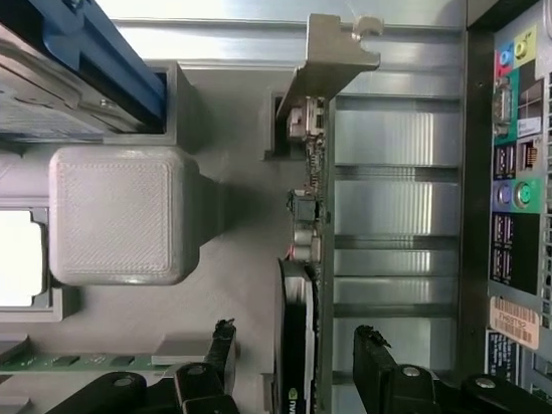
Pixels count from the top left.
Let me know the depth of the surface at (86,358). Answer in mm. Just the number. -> 210
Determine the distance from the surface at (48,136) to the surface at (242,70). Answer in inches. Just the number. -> 4.1
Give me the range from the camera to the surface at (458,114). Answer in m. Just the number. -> 0.225
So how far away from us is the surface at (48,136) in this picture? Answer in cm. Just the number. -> 19.2
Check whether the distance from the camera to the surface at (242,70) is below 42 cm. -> Yes.
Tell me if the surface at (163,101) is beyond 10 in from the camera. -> No.
